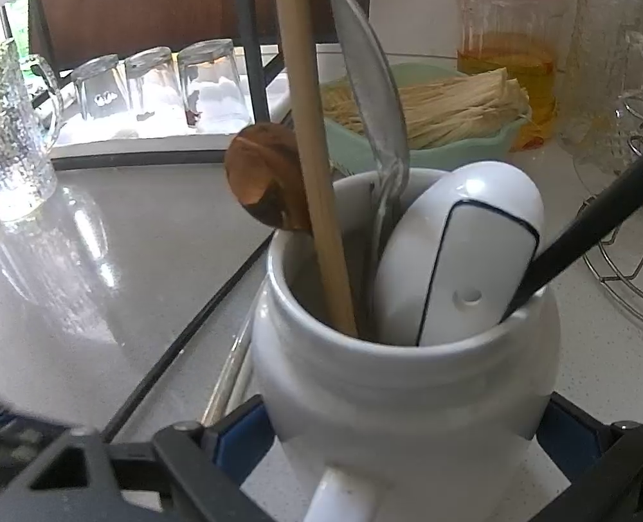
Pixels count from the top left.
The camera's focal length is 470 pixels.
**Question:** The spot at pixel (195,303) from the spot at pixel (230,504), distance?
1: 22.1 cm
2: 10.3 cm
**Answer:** 1

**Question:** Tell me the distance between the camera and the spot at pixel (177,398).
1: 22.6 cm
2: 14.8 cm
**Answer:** 1

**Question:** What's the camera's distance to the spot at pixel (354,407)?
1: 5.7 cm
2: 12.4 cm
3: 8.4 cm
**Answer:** 3

